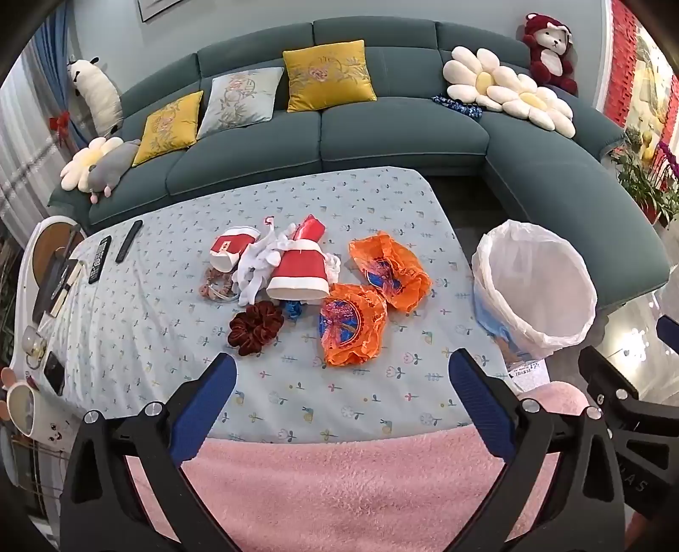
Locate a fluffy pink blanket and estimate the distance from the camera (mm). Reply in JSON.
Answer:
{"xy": [348, 488], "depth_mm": 197}

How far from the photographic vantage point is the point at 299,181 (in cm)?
60.6

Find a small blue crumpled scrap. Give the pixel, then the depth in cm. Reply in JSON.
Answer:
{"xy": [293, 308], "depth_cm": 38.1}

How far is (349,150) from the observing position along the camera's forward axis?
35.33 inches

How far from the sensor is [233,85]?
988mm

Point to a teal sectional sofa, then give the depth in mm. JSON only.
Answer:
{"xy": [403, 132], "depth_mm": 875}

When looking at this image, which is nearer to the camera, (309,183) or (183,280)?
(183,280)

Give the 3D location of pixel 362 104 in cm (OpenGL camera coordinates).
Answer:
(10.2, 79.4, -102.0)

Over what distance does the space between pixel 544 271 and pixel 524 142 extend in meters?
0.690

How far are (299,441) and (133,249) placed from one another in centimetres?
63.7

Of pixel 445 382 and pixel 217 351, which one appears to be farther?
pixel 217 351

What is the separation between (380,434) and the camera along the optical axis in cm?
27.3

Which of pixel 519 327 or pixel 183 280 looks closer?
pixel 519 327

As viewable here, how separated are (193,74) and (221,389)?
5.959 feet

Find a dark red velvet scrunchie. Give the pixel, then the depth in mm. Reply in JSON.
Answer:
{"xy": [255, 327], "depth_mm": 363}

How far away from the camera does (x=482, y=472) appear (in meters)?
0.178

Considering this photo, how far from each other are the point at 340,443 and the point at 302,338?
15.9 centimetres

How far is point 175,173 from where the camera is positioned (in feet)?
3.080

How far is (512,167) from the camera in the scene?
2.408 feet

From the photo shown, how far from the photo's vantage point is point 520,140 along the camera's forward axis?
76.5 centimetres

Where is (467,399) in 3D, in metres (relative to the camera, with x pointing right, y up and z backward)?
(0.051, -0.050, -0.089)
